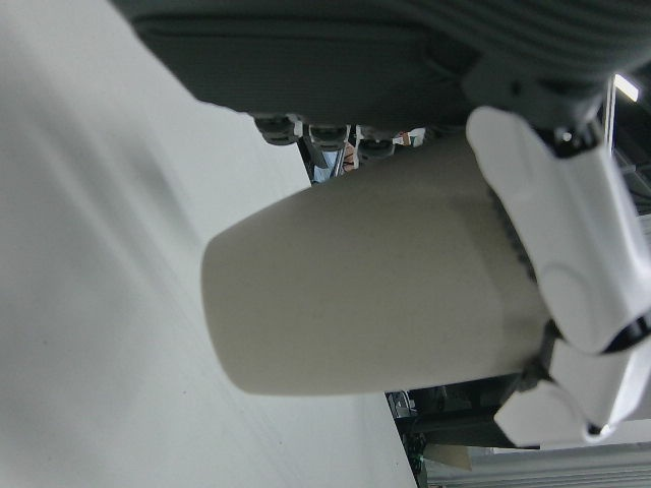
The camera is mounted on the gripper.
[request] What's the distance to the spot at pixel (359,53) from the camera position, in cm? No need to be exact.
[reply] approximately 8 cm
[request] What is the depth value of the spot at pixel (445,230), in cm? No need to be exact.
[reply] approximately 11 cm
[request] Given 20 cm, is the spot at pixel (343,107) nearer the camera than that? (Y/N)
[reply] Y
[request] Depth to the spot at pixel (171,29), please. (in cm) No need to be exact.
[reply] approximately 8 cm
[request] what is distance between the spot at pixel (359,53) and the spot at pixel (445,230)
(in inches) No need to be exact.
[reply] approximately 2 in
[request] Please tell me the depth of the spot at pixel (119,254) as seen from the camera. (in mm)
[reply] approximately 251 mm
